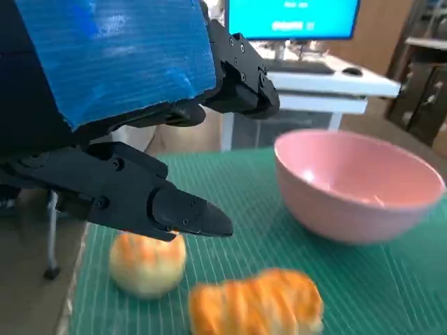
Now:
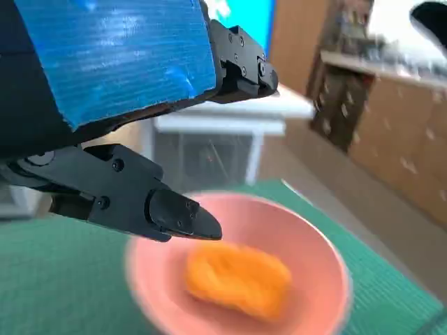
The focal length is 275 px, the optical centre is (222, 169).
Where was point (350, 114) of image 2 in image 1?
[437, 102]
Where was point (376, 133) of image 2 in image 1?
out of view
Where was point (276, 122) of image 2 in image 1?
[357, 100]
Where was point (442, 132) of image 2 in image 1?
out of view
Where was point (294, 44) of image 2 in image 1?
[376, 26]
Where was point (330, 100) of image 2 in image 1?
[413, 86]
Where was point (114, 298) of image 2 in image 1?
[244, 200]
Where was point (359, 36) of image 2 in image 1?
out of view
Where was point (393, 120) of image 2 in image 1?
out of view
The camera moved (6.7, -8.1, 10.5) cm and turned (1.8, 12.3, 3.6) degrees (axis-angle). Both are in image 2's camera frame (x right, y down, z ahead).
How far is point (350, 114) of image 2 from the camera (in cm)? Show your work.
Match in image 1: (437, 102)
Lens distortion: small
Without the rotation = (437, 102) rotated by (-1.8, -12.3, -3.6) degrees = (350, 109)
Shift in y = 109 - 114 = -5 px, too small to triangulate
Estimated depth ≈ 286.6 cm
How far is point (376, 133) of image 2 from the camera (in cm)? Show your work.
Match in image 1: out of view, so can't triangulate
Estimated depth ≈ 254.4 cm
